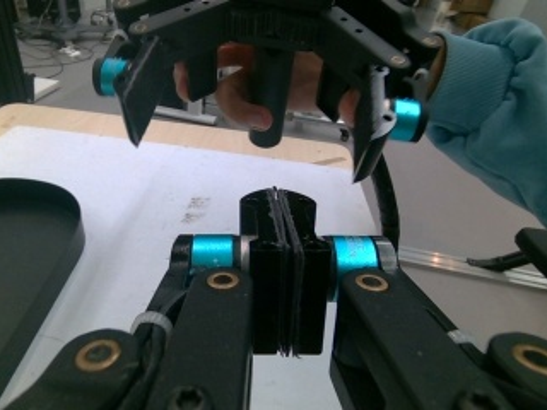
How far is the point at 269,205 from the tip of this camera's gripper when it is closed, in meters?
0.02

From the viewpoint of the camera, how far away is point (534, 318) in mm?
1280

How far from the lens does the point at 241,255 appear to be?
0.278ft

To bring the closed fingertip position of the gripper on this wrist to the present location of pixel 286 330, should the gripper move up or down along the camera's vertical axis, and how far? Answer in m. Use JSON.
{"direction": "down", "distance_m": 0.022}

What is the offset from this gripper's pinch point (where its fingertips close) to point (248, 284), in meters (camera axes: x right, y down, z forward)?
(-0.003, 0.008, -0.042)

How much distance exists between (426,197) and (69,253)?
1771 millimetres

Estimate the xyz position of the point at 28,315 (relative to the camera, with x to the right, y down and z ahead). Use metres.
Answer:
(-0.174, 0.079, 0.247)

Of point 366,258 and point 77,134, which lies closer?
point 366,258

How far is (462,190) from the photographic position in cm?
193.3

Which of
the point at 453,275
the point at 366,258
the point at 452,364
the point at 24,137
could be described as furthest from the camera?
the point at 453,275

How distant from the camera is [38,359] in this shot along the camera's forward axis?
0.25m

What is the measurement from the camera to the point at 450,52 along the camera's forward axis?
0.824ft

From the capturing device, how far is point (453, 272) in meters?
1.39

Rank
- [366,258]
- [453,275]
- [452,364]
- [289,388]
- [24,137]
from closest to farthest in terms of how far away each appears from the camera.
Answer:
[452,364] → [366,258] → [289,388] → [24,137] → [453,275]

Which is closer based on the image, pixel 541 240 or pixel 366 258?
pixel 366 258

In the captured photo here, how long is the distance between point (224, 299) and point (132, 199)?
0.38 meters

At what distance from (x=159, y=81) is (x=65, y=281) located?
9.02 inches

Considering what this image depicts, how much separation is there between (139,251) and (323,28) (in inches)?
10.56

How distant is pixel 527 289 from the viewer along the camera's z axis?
1389mm

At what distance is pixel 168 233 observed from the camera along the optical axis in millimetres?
381

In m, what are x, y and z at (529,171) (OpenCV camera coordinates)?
(0.176, -0.023, 0.274)

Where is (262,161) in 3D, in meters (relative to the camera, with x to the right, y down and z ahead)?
(-0.018, -0.063, 0.541)

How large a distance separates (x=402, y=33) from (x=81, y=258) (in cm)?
31.3

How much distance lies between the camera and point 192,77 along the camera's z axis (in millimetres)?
197

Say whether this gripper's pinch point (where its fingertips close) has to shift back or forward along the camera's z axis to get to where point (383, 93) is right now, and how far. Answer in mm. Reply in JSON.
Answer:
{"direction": "forward", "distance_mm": 33}

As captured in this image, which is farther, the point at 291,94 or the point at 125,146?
the point at 125,146

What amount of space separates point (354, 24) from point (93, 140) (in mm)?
450
